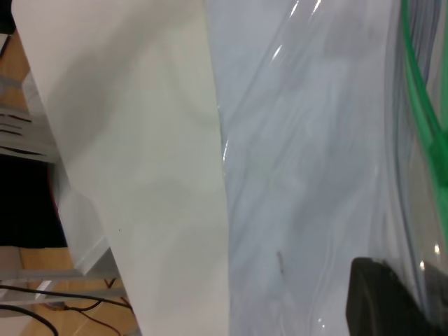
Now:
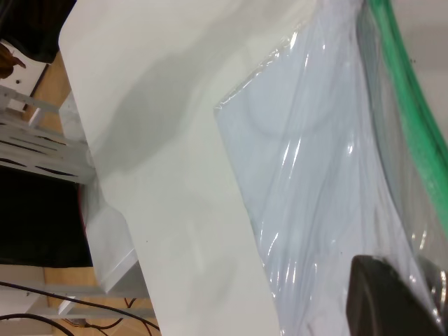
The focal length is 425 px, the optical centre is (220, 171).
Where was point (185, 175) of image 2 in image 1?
[157, 157]
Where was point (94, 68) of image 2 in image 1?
[51, 38]
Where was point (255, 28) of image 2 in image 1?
out of view
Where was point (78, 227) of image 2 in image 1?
[50, 208]
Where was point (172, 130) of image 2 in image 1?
[141, 107]
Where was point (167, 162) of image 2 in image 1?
[137, 143]
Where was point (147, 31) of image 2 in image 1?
out of view
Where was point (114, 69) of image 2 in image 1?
[73, 39]
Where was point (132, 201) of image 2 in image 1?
[101, 187]
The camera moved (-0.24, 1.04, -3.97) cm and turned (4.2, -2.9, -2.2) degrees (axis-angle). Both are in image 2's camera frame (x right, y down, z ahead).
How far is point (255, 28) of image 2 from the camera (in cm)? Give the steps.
Match in image 1: out of view, so can't triangulate
Estimated depth ~ 41.3 cm
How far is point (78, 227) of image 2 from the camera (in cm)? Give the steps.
Match in image 1: (50, 208)
Lens distortion: small
With the camera's turn undone = (50, 208) rotated by (-4.2, 2.9, 2.2) degrees = (71, 233)
Disparity in x = 71 - 78 = -7 px, too small to triangulate
Estimated depth ~ 119.6 cm
